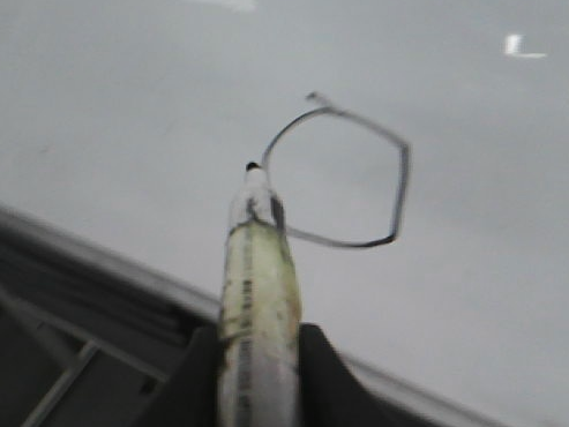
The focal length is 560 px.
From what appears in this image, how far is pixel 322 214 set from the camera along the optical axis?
37.3 centimetres

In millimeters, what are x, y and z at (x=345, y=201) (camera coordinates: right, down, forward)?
(39, -8, 363)

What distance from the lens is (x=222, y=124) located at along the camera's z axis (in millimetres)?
386

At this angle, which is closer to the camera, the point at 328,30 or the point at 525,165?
the point at 525,165

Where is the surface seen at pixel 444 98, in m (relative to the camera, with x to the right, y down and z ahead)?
(0.089, -0.064, 0.318)

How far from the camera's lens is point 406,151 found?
33.6 cm

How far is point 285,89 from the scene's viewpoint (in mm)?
359

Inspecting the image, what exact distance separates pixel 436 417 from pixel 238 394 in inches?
12.58

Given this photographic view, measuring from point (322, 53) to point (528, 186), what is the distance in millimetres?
138

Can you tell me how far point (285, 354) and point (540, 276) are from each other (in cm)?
26.8

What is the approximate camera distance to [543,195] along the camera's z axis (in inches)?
12.23

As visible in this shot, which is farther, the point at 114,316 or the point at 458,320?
the point at 114,316

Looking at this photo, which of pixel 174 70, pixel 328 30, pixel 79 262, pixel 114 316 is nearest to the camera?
pixel 328 30

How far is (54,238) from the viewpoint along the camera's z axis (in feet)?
1.596

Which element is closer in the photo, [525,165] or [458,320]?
[525,165]

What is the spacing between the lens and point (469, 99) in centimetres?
31.3

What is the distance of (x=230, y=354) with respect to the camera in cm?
9.6

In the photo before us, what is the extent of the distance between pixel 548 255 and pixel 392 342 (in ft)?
0.368

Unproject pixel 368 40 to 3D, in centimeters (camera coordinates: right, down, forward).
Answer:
(4.8, -9.9, 32.6)

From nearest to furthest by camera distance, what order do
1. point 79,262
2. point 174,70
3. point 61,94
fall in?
point 174,70, point 61,94, point 79,262

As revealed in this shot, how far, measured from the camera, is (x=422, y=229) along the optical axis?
34.5 cm

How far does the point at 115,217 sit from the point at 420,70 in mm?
262

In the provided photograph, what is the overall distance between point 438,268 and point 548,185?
0.078m
